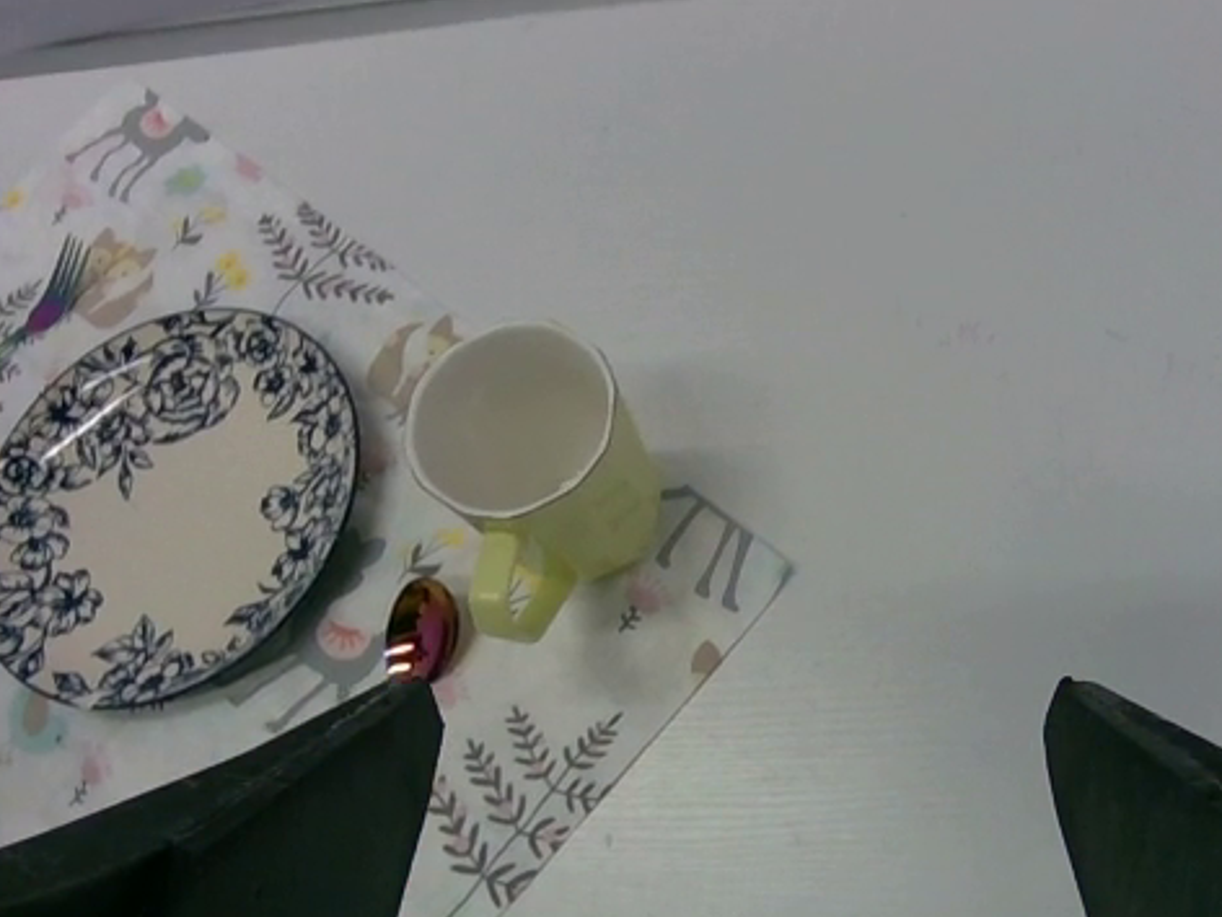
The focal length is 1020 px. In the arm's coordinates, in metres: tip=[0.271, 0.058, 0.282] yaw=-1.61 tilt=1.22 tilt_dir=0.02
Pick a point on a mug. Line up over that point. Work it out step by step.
Mug: pixel (524, 457)
Going straight down, the gripper lands at: (862, 852)
Gap right in the image ≈ -0.128 m
Gap up in the image ≈ 0.154 m
Image right, in the arm's axes = (cos(yaw), sin(yaw)) = (cos(-1.61), sin(-1.61)) = (-0.039, -0.999)
Image up, in the arm's axes = (-sin(yaw), cos(yaw)) = (0.999, -0.039)
Move = gap right * image right + gap up * image up = -0.128 * (-0.039, -0.999) + 0.154 * (0.999, -0.039) = (0.159, 0.122) m
Target = tip + move = (0.271, 0.058) + (0.159, 0.122) = (0.430, 0.180) m
Distance to move = sqrt(0.159^2 + 0.122^2) = 0.200 m
Already lined up (within 0.02 m)? 0.200 >= 0.02, so no
